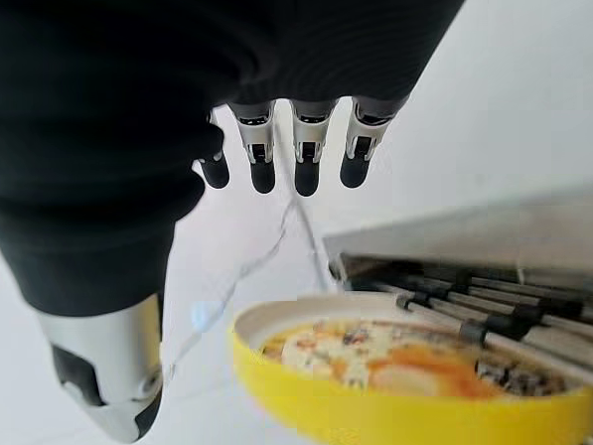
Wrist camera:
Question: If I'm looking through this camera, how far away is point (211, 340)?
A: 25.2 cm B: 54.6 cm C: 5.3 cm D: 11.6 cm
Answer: B

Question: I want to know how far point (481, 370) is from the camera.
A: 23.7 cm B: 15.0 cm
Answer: B

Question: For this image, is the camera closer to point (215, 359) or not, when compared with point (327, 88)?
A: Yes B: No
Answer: B

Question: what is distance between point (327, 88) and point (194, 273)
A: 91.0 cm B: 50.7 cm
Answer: B

